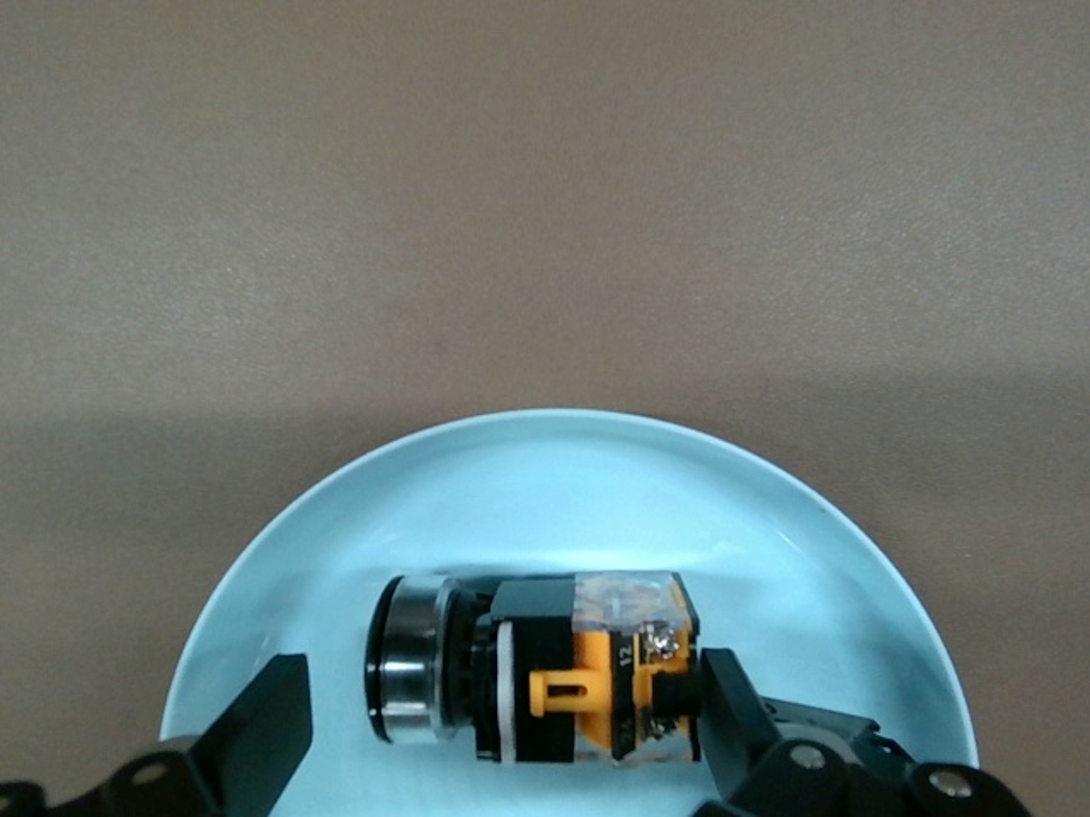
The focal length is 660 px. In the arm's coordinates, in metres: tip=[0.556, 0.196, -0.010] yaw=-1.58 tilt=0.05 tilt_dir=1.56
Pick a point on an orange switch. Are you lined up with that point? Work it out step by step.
Orange switch: pixel (562, 685)
Going straight down, the gripper lands at: (509, 665)
Error right in the picture ≈ 0.015 m
Error up in the picture ≈ 0.012 m (measured parallel to the ground, though from here the point appears below the landing spot)
Picture right, in the arm's axes = (cos(yaw), sin(yaw)) = (cos(-1.58), sin(-1.58)) = (-0.009, -1.000)
Picture up, in the arm's axes = (-sin(yaw), cos(yaw)) = (1.000, -0.009)
Move = error right × picture right + error up × picture up = 0.015 × (-0.009, -1.000) + 0.012 × (1.000, -0.009) = (0.012, -0.015) m
New position = tip + move = (0.556, 0.196) + (0.012, -0.015) = (0.568, 0.181) m
Distance to move = √(0.012² + (-0.015)²) = 0.019 m
Lined up (within 0.02 m)? 0.019 < 0.02, so yes
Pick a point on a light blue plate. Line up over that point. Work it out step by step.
Light blue plate: pixel (562, 485)
Going straight down, the gripper lands at: (509, 665)
Error right in the picture ≈ 0.015 m
Error up in the picture ≈ 0.046 m
Picture right, in the arm's axes = (cos(yaw), sin(yaw)) = (cos(-1.58), sin(-1.58)) = (-0.009, -1.000)
Picture up, in the arm's axes = (-sin(yaw), cos(yaw)) = (1.000, -0.009)
Move = error right × picture right + error up × picture up = 0.015 × (-0.009, -1.000) + 0.046 × (1.000, -0.009) = (0.046, -0.015) m
New position = tip + move = (0.556, 0.196) + (0.046, -0.015) = (0.602, 0.181) m
Distance to move = √(0.046² + (-0.015)²) = 0.048 m
Already lined up (within 0.02 m)? 0.048 ≥ 0.02, so no
